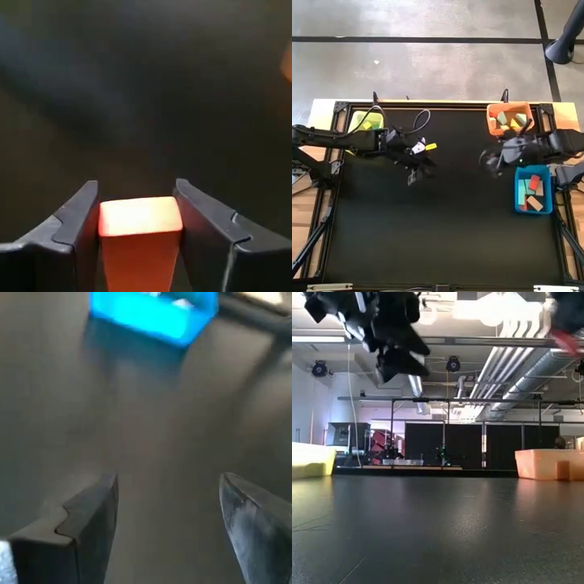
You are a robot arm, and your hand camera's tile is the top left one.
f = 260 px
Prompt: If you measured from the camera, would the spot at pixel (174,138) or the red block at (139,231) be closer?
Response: red block at (139,231)

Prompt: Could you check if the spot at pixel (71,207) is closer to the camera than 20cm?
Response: Yes

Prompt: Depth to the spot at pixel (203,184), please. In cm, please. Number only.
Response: 33.1

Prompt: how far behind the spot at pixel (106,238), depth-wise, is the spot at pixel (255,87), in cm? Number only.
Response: 26.4

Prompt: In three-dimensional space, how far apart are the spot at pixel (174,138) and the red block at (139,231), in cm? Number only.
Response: 26.7

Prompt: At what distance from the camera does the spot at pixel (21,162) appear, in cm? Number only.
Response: 37.7

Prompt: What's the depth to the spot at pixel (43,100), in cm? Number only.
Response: 39.9

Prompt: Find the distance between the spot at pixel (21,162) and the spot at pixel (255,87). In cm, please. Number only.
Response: 34.1

